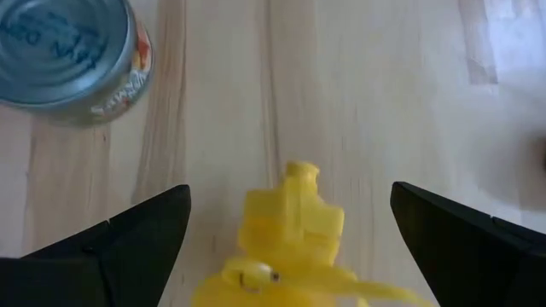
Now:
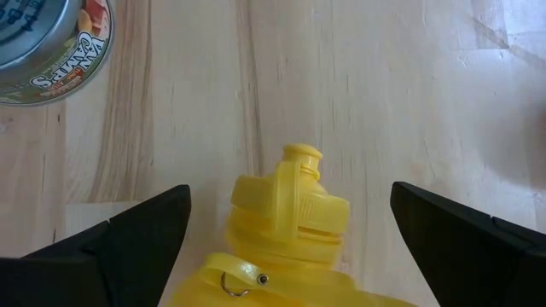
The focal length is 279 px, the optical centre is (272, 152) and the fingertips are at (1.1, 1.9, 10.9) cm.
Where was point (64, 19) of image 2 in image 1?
[122, 59]
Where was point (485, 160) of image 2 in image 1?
[478, 183]
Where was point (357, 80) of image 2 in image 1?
[363, 111]
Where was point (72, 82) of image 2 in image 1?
[119, 108]
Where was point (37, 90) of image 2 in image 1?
[92, 116]
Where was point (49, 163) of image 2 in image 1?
[95, 176]
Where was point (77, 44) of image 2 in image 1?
[128, 78]
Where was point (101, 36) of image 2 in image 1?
[145, 69]
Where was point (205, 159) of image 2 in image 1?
[230, 174]
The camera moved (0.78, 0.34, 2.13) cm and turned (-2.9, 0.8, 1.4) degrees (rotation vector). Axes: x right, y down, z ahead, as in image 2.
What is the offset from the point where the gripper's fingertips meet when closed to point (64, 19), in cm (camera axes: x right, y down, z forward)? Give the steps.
Same point in image 1: (122, 59)
Lens distortion: small
Corrected for the turn = (122, 59) rotated by (2.9, -0.8, -1.4) degrees = (112, 46)
Disparity in x = 112 - 64 = 48 px
Pixels from centre = 112 - 272 = -160 px
Depth = (focal length · move right - pixels from centre · move ahead) / disparity = (279 · 0.78 - (-160) · 2.13) / 48 = (217.62 - (-340.8)) / 48 = 558.42 / 48 = 11.6 cm
Right of the camera ≈ -8.8 cm
Down from the camera ≈ -5.6 cm
Offset = (right, down, depth) - fingertips = (-8.8, -5.6, 11.6) - (1.1, 1.9, 10.9) = (-9.9, -7.5, 0.7) cm
Between the fingers? no
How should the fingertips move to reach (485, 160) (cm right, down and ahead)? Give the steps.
Same point in image 1: (478, 183)
Lens distortion: small
Corrected for the turn = (478, 183) rotated by (2.9, -0.8, -1.4) degrees = (472, 164)
Disparity in x = 472 - 485 = -13 px
Pixels from centre = 472 - 272 = 200 px
Depth = (focal length · move right - pixels from centre · move ahead) / disparity = (279 · 0.78 - 200 · 2.13) / (-13) = (217.62 - 426) / (-13) = -208.38 / (-13) = 16.0 cm
Right of the camera ≈ 12.4 cm
Down from the camera ≈ 0.5 cm
Offset = (right, down, depth) - fingertips = (12.4, 0.5, 16.0) - (1.1, 1.9, 10.9) = (11.3, -1.4, 5.1) cm
Between the fingers? no
